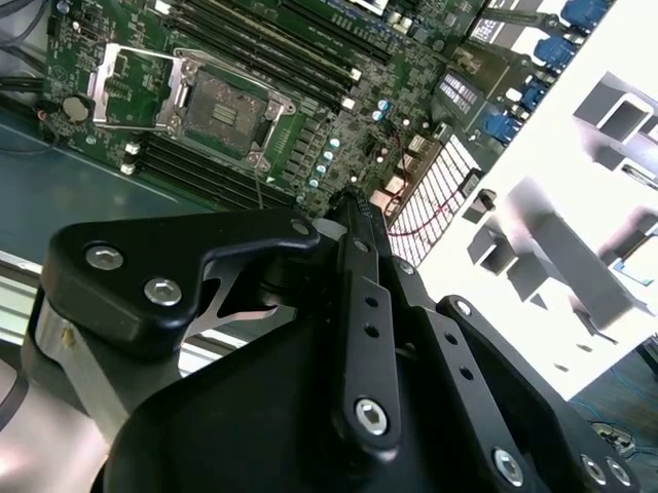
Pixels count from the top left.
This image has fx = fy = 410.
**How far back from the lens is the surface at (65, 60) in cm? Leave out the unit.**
32.1

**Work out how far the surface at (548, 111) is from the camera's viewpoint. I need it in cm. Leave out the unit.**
18.2

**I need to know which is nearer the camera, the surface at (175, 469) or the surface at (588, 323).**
surface at (175, 469)

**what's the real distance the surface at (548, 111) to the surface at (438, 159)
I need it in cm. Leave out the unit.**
12.7

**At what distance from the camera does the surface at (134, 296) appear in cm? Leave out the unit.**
7.1

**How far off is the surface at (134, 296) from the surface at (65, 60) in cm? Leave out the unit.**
34.3

